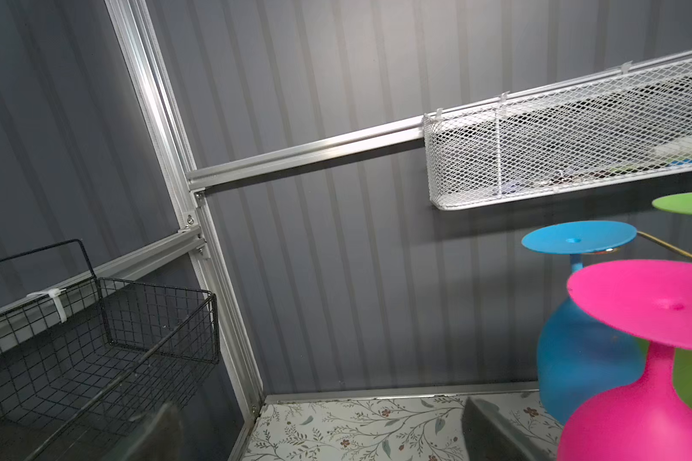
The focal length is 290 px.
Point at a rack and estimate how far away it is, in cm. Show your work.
Location: (641, 124)
Edge pixels: (575, 85), (593, 187)
Span in pixels = √((593 - 575)² + (187 - 85)²) = 104 px
True span ≈ 12.6 cm
Distance = focal length · true span / span in pixels = 290 · 12.6 / 104 = 35.1 cm
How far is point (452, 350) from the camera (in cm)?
57.0
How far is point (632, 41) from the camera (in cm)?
38.3
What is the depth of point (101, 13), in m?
0.432
